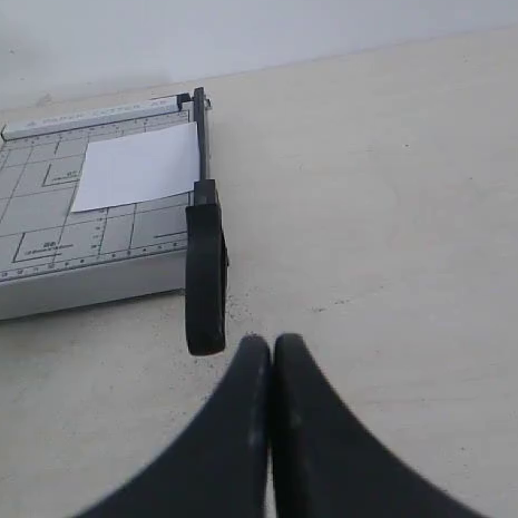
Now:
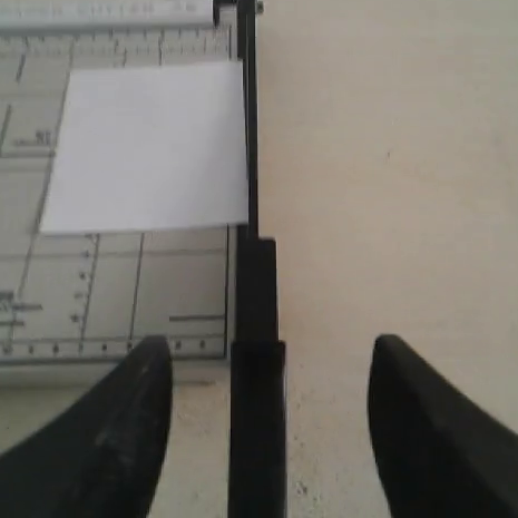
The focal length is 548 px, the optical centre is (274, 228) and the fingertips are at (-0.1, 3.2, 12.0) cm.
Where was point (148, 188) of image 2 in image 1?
[138, 184]
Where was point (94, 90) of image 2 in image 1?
[104, 148]
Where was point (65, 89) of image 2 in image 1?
[85, 152]
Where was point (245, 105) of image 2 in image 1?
[198, 138]
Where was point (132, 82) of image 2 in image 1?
[127, 141]
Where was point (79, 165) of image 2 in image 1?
[95, 181]
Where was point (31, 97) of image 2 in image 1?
[64, 158]
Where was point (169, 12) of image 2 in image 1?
[150, 107]
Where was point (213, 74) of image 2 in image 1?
[177, 129]
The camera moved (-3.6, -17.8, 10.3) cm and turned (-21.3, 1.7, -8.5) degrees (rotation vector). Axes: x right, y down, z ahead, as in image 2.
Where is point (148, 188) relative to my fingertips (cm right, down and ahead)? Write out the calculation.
Match in image 1: (138, 184)
Lens distortion: small
Without the rotation = (138, 184) rotated by (21.3, -1.7, 8.5) degrees = (129, -63)
Shift in y = -63 − 188 = -251 px
Pixels from centre = -63 − 228 = -291 px
Depth = (focal length × move down − pixels from centre × move ahead) / shift = (548 × (-17.8) − (-291) × 10.3) / (-251) = (-9754.4 − (-2997.3)) / (-251) = -6757.1 / (-251) = 26.9 cm
Right of the camera = (x − centre x) × depth / focal length = (148 − 274) × 26.9 / 548 = -6.2 cm
Down from the camera = (y − centre y) × depth / focal length = (188 − 228) × 26.9 / 548 = -2.0 cm
From the fingertips = (right, down, depth) − fingertips = (-6.2, -2.0, 26.9) − (-0.1, 3.2, 12.0) = (-6.1, -5.2, 14.9) cm
If I closed now, would that point be between the fingertips? no
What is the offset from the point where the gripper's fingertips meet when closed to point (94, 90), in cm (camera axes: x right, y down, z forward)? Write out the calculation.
Match in image 1: (104, 148)
Lens distortion: small
Without the rotation = (104, 148) rotated by (21.3, -1.7, 8.5) degrees = (92, -117)
Shift in y = -117 − 90 = -207 px
Pixels from centre = -117 − 228 = -345 px
Depth = (focal length × move down − pixels from centre × move ahead) / shift = (548 × (-17.8) − (-345) × 10.3) / (-207) = (-9754.4 − (-3553.5)) / (-207) = -6200.9 / (-207) = 30.0 cm
Right of the camera = (x − centre x) × depth / focal length = (94 − 274) × 30.0 / 548 = -9.9 cm
Down from the camera = (y − centre y) × depth / focal length = (90 − 228) × 30.0 / 548 = -7.6 cm
From the fingertips = (right, down, depth) − fingertips = (-9.9, -7.6, 30.0) − (-0.1, 3.2, 12.0) = (-9.8, -10.8, 18.0) cm
If I closed now, would that point be between the fingertips? no
